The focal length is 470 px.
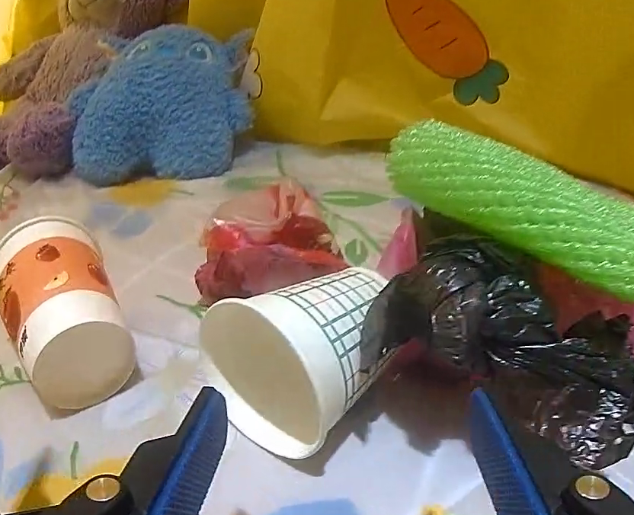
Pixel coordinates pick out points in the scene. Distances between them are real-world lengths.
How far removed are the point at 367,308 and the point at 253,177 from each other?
0.895ft

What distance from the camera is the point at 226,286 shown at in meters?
0.258

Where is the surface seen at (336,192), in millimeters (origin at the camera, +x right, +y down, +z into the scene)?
(17, -58, 415)

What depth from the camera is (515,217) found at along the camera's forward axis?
158 millimetres

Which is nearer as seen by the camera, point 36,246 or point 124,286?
point 36,246

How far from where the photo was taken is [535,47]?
16.02 inches

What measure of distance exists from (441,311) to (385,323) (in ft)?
0.080

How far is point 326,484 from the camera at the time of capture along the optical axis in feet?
0.559

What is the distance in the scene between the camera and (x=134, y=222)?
14.32 inches

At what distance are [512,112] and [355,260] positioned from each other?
10.73 inches

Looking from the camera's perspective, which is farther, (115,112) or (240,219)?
(115,112)

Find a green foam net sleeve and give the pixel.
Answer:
(532,206)

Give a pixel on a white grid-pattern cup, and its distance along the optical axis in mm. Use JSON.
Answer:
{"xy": [299, 359], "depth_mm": 157}

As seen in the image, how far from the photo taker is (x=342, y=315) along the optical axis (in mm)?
180

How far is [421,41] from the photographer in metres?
0.461

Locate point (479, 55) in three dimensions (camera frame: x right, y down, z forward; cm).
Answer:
(17.2, -22.0, 45.3)

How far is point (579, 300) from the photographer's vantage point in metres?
0.157

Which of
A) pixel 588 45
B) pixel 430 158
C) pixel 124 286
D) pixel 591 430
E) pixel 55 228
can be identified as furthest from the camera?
pixel 588 45

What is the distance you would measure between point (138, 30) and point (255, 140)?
0.234m
